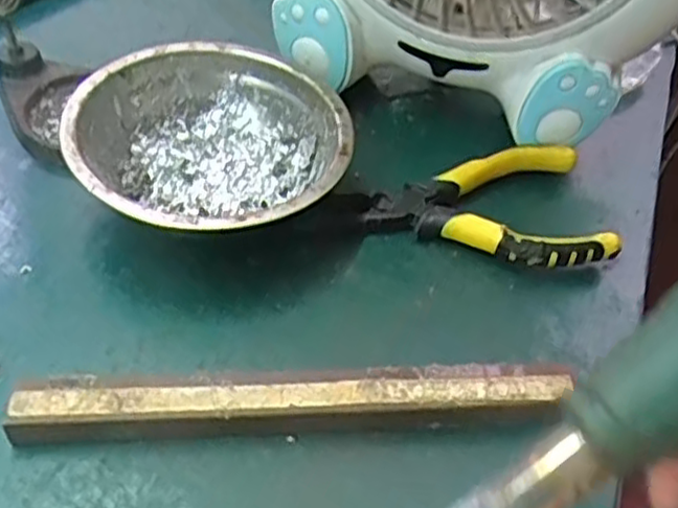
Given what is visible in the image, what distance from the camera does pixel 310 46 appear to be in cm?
39.8

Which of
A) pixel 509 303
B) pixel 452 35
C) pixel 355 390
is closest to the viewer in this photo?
pixel 355 390

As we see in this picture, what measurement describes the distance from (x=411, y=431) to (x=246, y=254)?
0.371 ft

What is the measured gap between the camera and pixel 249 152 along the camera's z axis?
0.365m

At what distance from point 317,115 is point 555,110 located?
0.123m

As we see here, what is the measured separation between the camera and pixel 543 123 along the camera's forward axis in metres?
0.382

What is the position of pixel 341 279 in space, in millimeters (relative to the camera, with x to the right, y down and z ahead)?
(1, 12, 343)

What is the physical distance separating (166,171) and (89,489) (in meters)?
0.152

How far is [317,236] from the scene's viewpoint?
352 mm

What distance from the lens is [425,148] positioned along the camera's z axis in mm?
419

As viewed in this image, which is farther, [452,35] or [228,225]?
[452,35]

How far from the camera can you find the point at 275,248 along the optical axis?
0.346 meters

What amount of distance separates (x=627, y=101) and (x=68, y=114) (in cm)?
31.7

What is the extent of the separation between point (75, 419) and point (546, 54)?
0.273 meters

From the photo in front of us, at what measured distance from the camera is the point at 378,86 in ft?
1.465

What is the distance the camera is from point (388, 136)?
1.352ft

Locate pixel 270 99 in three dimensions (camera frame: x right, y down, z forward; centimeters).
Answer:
(-3.6, -8.1, 38.5)

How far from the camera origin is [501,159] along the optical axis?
37.8cm

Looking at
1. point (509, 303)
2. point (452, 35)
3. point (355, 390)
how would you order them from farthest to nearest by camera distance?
point (452, 35), point (509, 303), point (355, 390)

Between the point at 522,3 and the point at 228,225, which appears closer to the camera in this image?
the point at 228,225

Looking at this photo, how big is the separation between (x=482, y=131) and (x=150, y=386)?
256mm

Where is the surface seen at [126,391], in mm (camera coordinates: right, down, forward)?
(-78, 51, 275)
